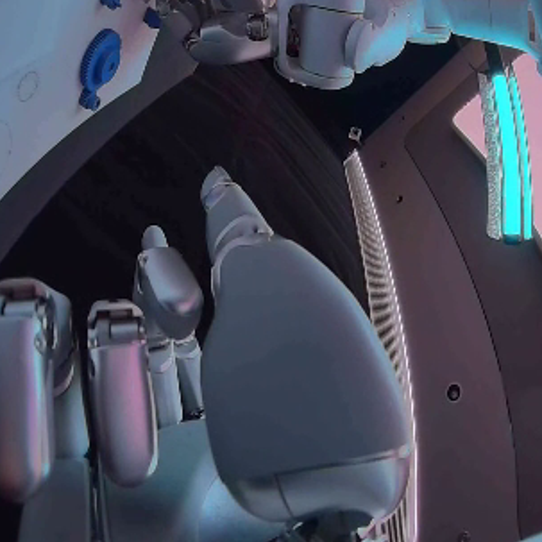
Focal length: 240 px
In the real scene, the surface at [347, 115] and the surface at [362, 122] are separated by 0.19 m, point to point.
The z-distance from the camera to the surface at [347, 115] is 2.52 m.
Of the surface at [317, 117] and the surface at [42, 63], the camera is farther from the surface at [317, 117].
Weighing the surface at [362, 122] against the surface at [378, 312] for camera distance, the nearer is the surface at [378, 312].
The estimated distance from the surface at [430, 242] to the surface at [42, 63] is 1.90 m.
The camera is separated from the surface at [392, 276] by 1.62 m.
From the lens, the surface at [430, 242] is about 1.51 m away.
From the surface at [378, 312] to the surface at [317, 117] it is 1.86 m.
